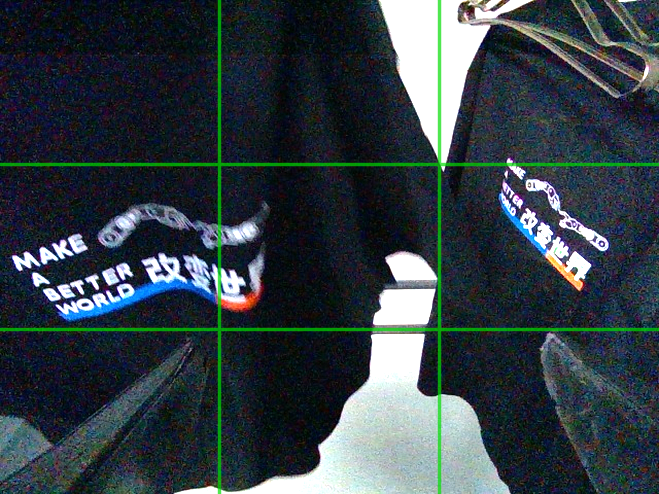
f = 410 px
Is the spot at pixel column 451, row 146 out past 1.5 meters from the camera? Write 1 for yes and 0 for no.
0

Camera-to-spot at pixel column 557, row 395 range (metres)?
Roughly 0.094 meters.

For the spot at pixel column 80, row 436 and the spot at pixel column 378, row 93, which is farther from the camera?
The spot at pixel column 378, row 93.

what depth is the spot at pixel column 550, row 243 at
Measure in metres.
Roughly 0.519 meters.

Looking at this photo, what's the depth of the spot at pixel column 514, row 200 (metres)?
Roughly 0.583 meters.

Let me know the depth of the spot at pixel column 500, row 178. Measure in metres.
Roughly 0.633 meters.

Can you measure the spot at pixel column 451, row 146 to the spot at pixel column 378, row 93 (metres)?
Roughly 0.592 meters.

